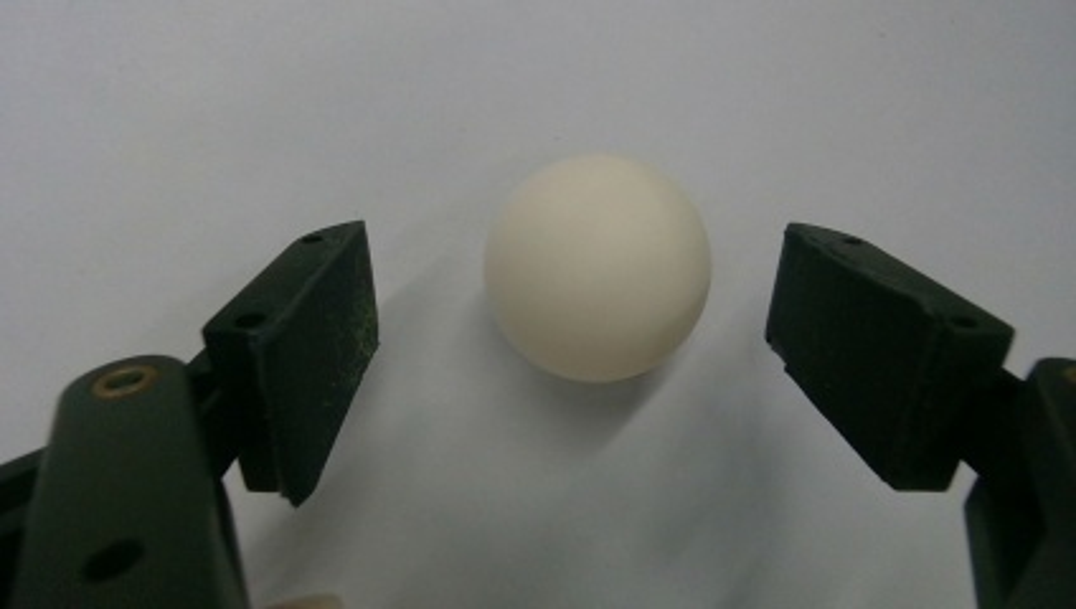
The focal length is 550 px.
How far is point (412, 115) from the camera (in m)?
0.129
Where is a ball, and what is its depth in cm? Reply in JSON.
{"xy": [595, 267], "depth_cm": 8.2}
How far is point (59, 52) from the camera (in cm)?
12.5
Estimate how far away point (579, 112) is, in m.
0.135
